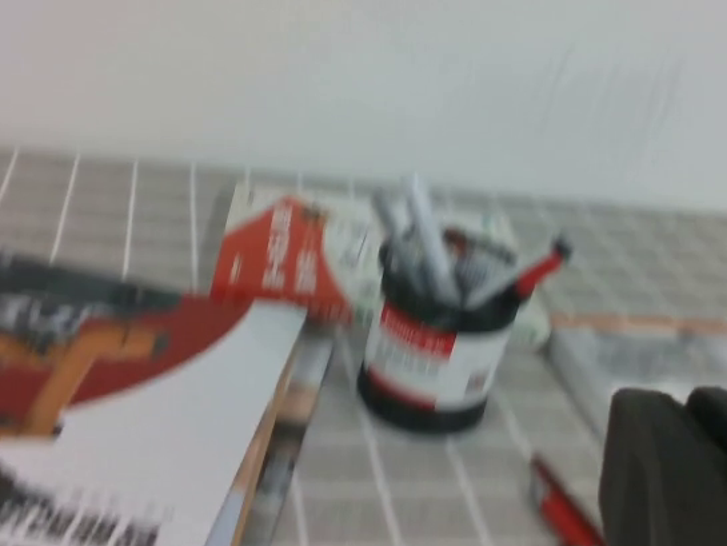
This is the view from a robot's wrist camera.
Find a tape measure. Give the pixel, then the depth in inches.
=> I can't answer that: there isn't a tape measure in the photo.
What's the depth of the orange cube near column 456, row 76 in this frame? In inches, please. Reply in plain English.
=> I can't answer that: there isn't an orange cube in the photo.
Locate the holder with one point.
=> column 426, row 362
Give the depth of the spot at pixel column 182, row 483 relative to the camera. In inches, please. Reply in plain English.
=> Along the camera's viewing axis, the spot at pixel column 182, row 483 is 15.4 in out.
